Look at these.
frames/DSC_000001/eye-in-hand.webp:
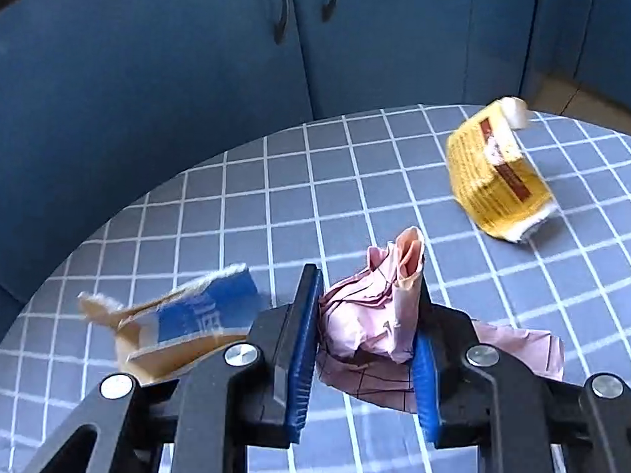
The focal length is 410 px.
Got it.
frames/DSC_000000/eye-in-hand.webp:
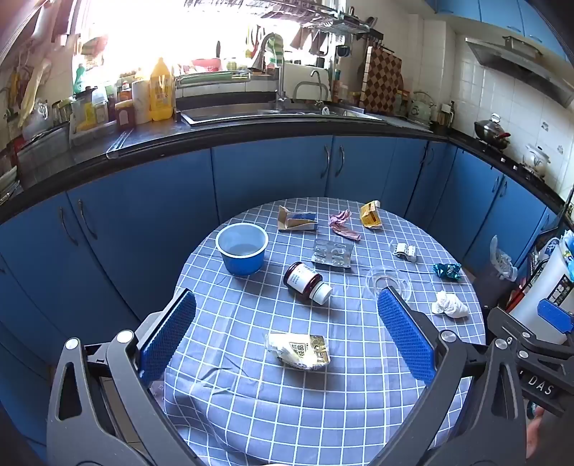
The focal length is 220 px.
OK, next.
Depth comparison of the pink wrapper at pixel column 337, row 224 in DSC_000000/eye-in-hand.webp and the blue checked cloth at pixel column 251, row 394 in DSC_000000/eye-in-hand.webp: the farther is the pink wrapper.
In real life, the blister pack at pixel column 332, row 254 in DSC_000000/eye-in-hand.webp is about 2.9 inches long.
